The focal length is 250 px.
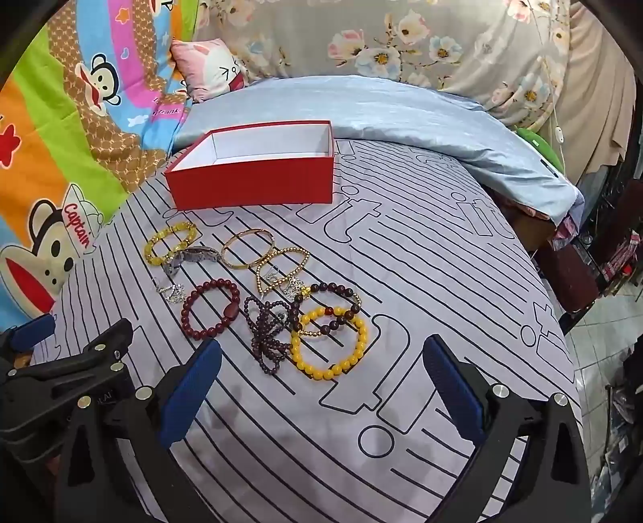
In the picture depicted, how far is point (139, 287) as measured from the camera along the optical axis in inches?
8.95

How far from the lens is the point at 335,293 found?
8.97 inches

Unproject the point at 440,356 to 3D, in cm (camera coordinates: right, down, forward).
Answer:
(5.0, 3.7, 9.4)

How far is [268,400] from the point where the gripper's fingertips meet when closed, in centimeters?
7.7

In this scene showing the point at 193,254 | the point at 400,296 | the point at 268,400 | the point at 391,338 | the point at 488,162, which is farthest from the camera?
the point at 488,162

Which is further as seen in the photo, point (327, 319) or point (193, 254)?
point (193, 254)

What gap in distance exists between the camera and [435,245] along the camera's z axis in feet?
0.882

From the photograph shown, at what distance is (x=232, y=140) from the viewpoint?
1.324 feet

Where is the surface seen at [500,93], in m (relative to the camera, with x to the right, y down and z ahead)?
(0.876, -0.872, 0.750)

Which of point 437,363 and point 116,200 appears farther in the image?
point 116,200

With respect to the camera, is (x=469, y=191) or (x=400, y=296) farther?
(x=469, y=191)

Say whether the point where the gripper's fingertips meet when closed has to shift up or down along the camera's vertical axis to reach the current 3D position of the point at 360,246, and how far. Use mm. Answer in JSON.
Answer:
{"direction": "up", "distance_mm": 62}

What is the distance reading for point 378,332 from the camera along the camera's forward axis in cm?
20.1

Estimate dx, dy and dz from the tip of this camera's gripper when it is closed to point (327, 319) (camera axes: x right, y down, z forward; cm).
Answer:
(0.3, 0.5, 8.1)

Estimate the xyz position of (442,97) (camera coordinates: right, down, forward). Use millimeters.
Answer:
(580, -838, 895)

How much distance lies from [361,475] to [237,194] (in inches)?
12.80

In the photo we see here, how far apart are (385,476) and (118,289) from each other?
0.324m

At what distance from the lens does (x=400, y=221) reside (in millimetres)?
296

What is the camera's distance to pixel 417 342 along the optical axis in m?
0.193

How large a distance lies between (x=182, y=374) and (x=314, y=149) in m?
0.441

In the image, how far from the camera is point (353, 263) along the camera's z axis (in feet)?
0.822

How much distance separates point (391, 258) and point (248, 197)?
19.3cm

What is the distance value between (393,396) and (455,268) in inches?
6.14

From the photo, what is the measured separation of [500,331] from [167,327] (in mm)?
320

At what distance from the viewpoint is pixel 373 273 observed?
9.57 inches

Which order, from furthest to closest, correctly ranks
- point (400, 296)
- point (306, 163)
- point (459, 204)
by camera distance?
point (459, 204)
point (306, 163)
point (400, 296)

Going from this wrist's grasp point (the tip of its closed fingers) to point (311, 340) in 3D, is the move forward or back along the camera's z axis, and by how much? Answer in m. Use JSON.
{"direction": "forward", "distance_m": 0.068}
